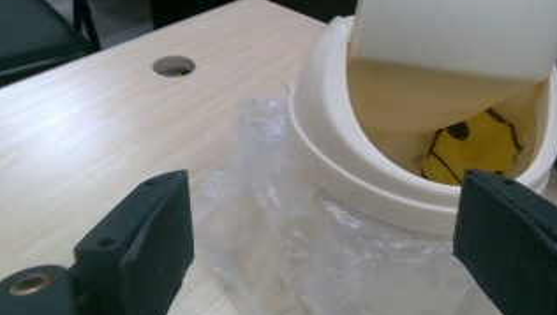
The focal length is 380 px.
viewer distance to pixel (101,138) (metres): 0.373
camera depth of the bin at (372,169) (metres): 0.156
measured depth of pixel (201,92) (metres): 0.442
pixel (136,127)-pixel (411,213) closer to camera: pixel (411,213)
